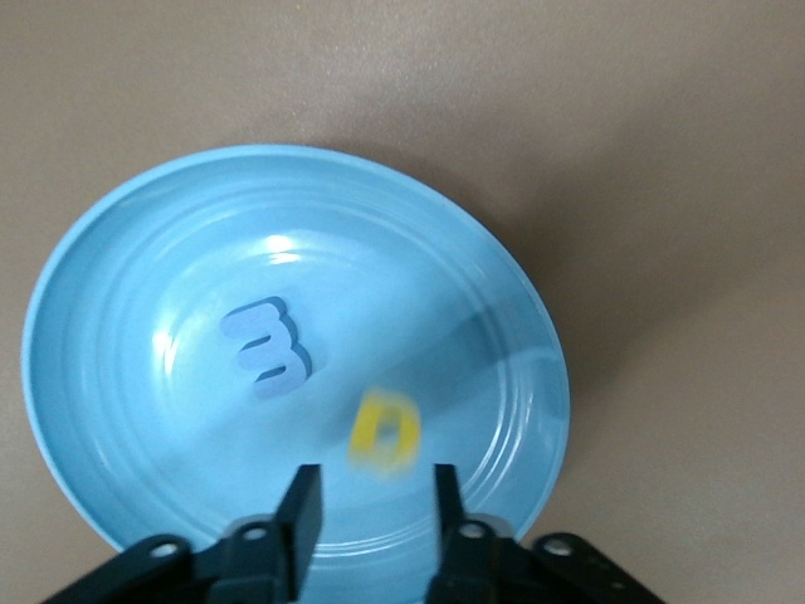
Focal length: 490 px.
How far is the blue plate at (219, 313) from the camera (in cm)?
17.2
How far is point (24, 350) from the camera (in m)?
0.171
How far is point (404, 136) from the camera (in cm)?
16.8
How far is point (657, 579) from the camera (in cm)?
22.9
